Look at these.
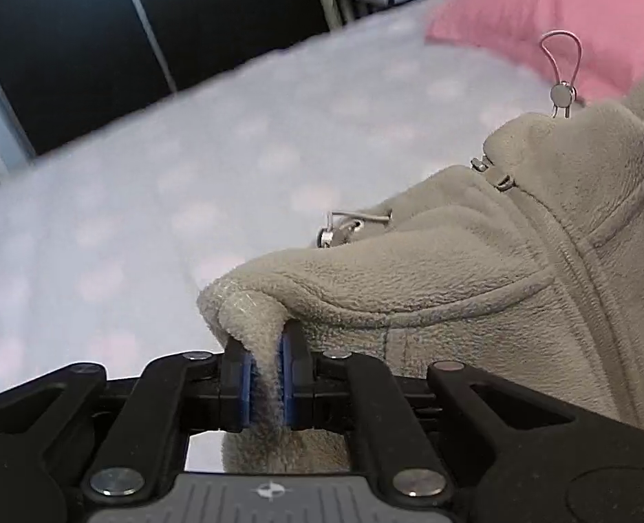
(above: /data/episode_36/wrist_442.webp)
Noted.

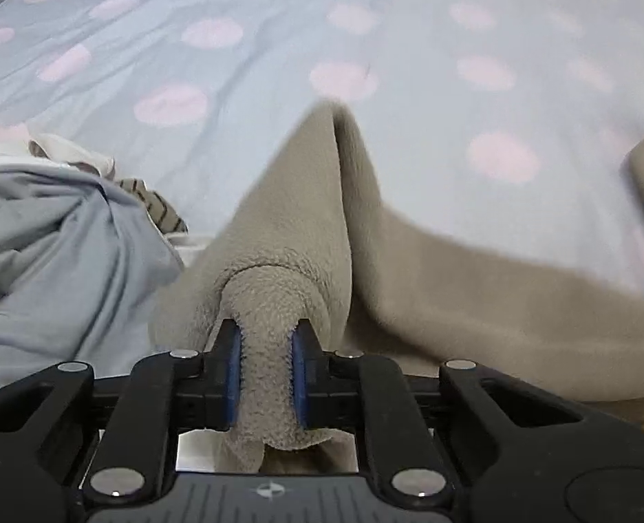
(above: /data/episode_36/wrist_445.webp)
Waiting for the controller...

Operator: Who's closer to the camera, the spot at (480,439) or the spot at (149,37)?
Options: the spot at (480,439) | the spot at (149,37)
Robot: the spot at (480,439)
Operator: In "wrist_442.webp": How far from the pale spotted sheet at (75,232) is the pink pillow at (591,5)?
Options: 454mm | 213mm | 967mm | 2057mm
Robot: 967mm
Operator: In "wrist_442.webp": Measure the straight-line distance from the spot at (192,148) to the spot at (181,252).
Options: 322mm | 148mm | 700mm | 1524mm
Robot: 322mm
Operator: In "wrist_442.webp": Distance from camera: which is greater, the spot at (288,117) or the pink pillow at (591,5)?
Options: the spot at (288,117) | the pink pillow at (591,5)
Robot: the spot at (288,117)
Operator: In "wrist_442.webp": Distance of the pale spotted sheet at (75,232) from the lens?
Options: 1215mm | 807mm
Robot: 807mm
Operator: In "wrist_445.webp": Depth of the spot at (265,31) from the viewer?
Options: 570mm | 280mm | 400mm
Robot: 570mm
